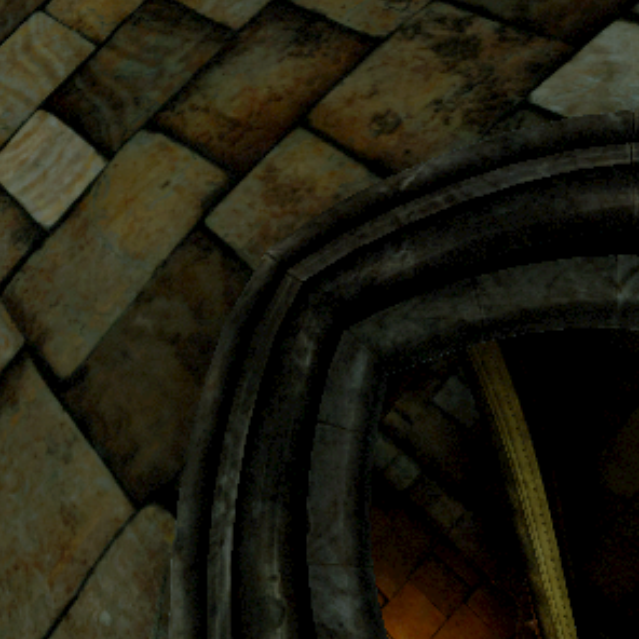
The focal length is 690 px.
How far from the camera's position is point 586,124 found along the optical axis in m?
1.54

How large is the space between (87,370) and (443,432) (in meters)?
9.36

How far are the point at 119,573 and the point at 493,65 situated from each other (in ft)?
4.98

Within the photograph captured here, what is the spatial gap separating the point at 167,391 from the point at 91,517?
0.34 m

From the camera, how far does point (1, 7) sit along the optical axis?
246cm

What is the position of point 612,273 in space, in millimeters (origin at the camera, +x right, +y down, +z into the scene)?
(626, -115, 1696)

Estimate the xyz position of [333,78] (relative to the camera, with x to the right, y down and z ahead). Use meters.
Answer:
(0.03, -0.67, 1.89)

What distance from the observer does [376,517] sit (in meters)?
10.6

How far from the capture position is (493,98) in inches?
68.7

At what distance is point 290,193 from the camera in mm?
1754

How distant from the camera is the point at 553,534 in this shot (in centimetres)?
777

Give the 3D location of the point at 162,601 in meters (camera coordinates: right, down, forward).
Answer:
(-0.34, 0.59, 1.50)

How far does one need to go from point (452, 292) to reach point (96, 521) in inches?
39.3

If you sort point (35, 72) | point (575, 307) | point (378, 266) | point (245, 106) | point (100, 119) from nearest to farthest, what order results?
point (378, 266)
point (575, 307)
point (245, 106)
point (100, 119)
point (35, 72)

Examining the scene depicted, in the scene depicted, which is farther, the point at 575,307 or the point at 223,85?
the point at 223,85

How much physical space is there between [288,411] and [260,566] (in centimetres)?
31

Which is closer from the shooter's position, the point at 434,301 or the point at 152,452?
the point at 152,452

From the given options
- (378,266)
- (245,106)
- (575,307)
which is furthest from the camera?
(245,106)

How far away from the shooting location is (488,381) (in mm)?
7744

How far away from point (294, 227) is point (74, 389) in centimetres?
70

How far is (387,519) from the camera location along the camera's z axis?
10.5 meters

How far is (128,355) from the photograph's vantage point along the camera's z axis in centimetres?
172

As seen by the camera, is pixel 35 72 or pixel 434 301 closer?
pixel 434 301
